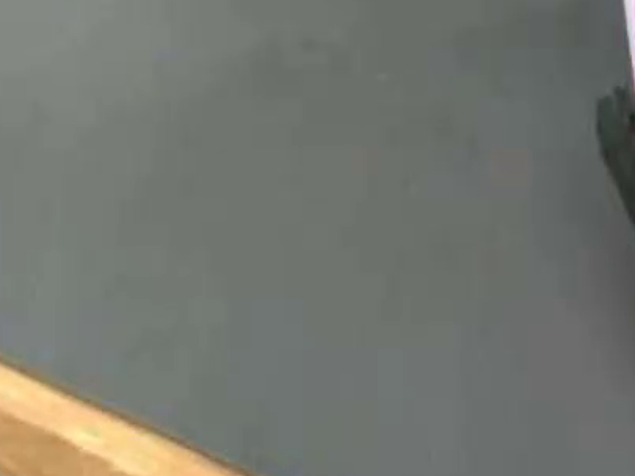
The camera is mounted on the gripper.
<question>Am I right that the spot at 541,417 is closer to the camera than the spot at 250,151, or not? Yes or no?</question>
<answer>Yes.</answer>
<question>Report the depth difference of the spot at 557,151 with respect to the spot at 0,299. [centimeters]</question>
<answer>About 7.2 cm.</answer>
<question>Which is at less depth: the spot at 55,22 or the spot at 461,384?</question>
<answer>The spot at 461,384.</answer>
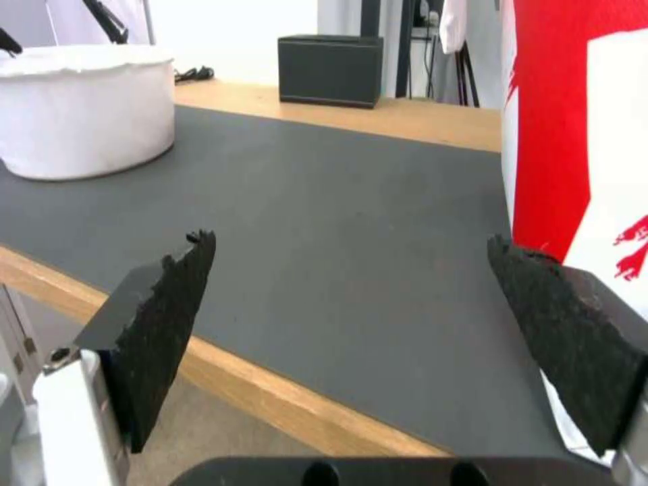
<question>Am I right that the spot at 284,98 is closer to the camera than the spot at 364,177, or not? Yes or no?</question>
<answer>No.</answer>
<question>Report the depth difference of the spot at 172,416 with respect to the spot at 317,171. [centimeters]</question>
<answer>About 74.2 cm.</answer>
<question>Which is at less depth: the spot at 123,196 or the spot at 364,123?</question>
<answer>The spot at 123,196.</answer>
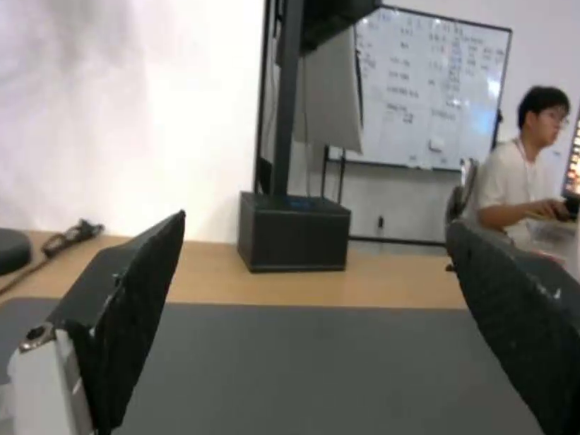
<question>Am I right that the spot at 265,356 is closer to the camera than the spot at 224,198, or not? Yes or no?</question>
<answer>Yes.</answer>
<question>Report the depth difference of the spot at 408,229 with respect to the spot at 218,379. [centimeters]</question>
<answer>About 310.0 cm.</answer>
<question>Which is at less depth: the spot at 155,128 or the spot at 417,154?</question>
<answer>The spot at 155,128.</answer>
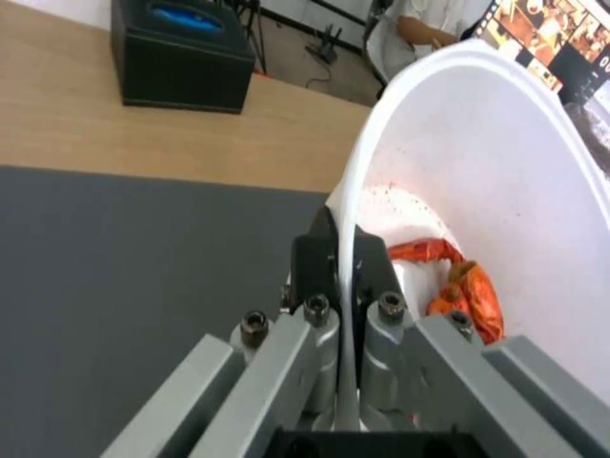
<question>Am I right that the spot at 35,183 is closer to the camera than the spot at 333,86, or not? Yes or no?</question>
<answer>Yes.</answer>
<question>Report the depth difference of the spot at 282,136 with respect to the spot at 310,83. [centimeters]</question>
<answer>About -203.8 cm.</answer>
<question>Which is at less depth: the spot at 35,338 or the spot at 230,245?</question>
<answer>The spot at 35,338.</answer>
